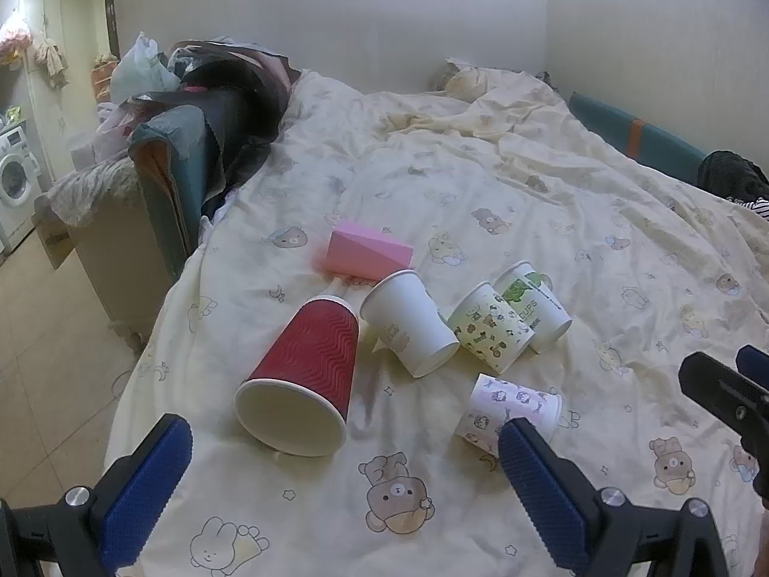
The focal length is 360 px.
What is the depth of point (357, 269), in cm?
42.3
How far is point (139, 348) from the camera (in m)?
1.040
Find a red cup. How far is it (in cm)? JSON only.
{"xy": [304, 377], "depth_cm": 24.2}
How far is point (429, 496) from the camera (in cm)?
24.6
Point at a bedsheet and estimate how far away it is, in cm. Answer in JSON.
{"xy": [459, 556], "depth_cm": 20.2}
